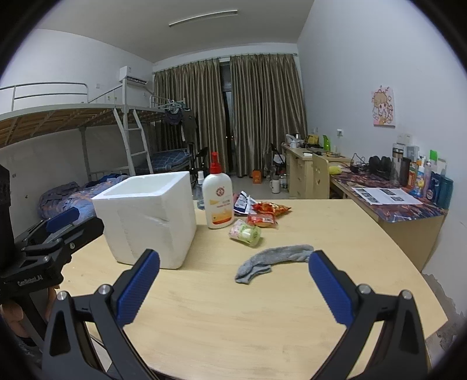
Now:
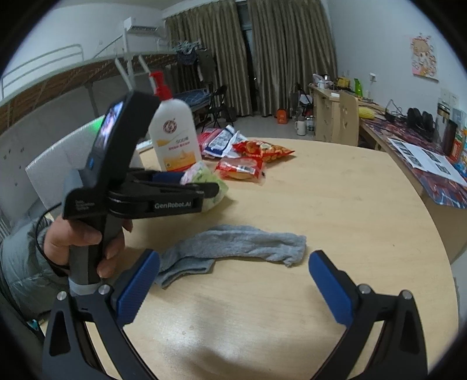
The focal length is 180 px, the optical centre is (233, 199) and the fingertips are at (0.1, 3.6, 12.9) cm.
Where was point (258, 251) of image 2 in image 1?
[293, 256]
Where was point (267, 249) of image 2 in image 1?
[297, 254]
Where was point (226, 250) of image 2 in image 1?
[277, 258]
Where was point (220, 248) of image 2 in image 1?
[274, 257]
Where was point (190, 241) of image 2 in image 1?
[258, 255]
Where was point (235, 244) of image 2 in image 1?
[282, 254]
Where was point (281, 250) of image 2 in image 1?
[303, 253]
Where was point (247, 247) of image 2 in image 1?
[288, 254]
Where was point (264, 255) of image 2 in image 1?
[295, 258]
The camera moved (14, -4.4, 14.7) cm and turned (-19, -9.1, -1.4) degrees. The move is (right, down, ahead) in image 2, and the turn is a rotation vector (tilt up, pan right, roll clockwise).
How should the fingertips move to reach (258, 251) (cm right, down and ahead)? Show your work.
Same point in image 1: (293, 256)
Lens distortion: too large to triangulate
Depth by eye ≈ 16.6 cm
Right of the camera ≈ 2.4 cm
Down from the camera ≈ 5.0 cm
Offset = (right, down, depth) - fingertips = (2.4, 5.0, 16.6) - (0.1, 3.6, 12.9) = (2.3, 1.4, 3.7) cm
Would the fingertips close on that exact spot? no
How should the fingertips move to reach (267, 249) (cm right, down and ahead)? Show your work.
Same point in image 1: (297, 254)
Lens distortion: too large to triangulate
Depth by eye ≈ 16.5 cm
Right of the camera ≈ 3.3 cm
Down from the camera ≈ 4.8 cm
Offset = (right, down, depth) - fingertips = (3.3, 4.8, 16.5) - (0.1, 3.6, 12.9) = (3.2, 1.2, 3.6) cm
Would the fingertips close on that exact spot? no
